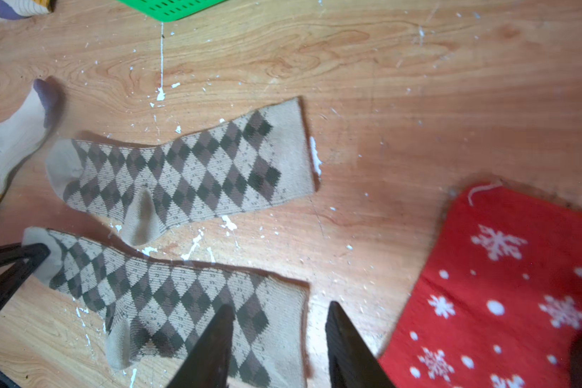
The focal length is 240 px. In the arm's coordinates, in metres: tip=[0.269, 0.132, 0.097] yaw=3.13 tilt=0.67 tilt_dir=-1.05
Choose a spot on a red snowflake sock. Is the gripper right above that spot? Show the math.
Red snowflake sock: pixel (518, 286)
Spot straight below the gripper: (324, 268)
Gap right in the picture ≈ 0.106 m
Gap up in the picture ≈ 0.002 m
Picture right, in the arm's axes = (cos(yaw), sin(yaw)) = (cos(3.13), sin(3.13)) = (-1.000, 0.012)
Picture up, in the arm's axes = (-sin(yaw), cos(yaw)) = (-0.012, -1.000)
Move = gap right × picture right + gap up × picture up = 0.106 × (-1.000, 0.012) + 0.002 × (-0.012, -1.000) = (-0.106, -0.001) m
Goal = tip + move = (0.269, 0.132) + (-0.106, -0.001) = (0.163, 0.131) m
Length of the move = √((-0.106)² + (-0.001)²) = 0.106 m
Lined up (within 0.02 m)? 0.106 ≥ 0.02, so no
